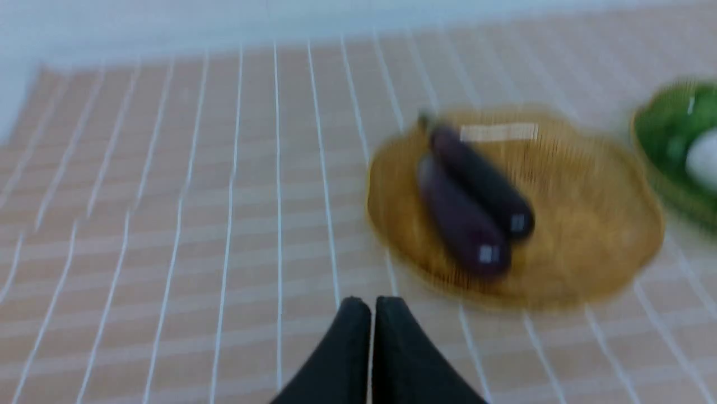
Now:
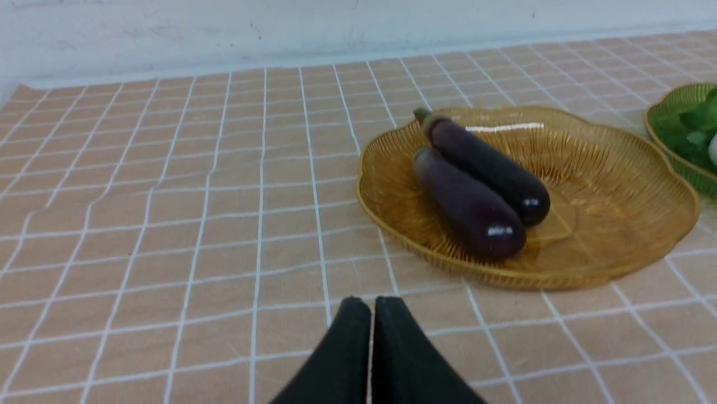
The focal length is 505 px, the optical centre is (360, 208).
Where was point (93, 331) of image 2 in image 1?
[143, 351]
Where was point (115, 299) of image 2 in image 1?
[158, 320]
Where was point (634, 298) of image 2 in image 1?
[602, 323]
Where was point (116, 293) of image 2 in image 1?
[159, 313]
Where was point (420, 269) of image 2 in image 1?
[421, 293]
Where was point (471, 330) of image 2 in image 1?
[461, 356]
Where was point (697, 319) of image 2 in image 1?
[657, 345]
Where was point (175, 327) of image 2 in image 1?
[212, 349]
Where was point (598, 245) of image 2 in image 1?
[578, 271]
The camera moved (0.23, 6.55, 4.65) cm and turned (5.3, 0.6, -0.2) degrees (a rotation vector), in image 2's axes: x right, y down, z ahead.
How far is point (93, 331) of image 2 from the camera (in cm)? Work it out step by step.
Match in image 1: (143, 351)
Lens distortion: small
Without the rotation = (143, 351) rotated by (-5.3, -0.6, 0.2) degrees = (129, 403)
Disparity in y = 403 − 331 = 72 px
Pixels from centre = 403 − 208 = 195 px
Depth = (focal length × move down − pixels from centre × move ahead) ÷ disparity = (505 × 6.55 − 195 × 4.65) ÷ 72 = (3307.75 − 906.75) ÷ 72 = 2401 ÷ 72 = 33.3 cm
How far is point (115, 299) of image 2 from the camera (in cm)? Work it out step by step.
Match in image 1: (158, 320)
Lens distortion: small
Without the rotation = (158, 320) rotated by (-5.3, -0.6, 0.2) degrees = (146, 370)
Disparity in y = 370 − 299 = 71 px
Pixels from centre = 370 − 208 = 162 px
Depth = (focal length × move down − pixels from centre × move ahead) ÷ disparity = (505 × 6.55 − 162 × 4.65) ÷ 71 = (3307.75 − 753.3) ÷ 71 = 2554.45 ÷ 71 = 36.0 cm
